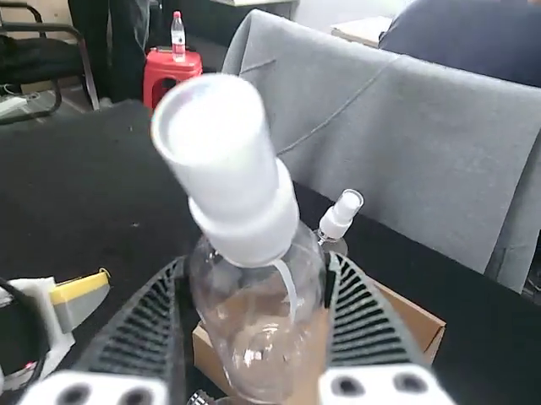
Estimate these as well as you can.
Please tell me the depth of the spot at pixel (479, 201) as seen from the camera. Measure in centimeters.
48.1
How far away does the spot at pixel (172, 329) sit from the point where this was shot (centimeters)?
9.7
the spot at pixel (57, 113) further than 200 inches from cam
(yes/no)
no
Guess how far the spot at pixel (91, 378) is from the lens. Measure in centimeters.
7.6
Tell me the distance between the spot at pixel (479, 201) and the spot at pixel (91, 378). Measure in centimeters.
50.6
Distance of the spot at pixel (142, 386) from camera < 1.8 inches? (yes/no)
no
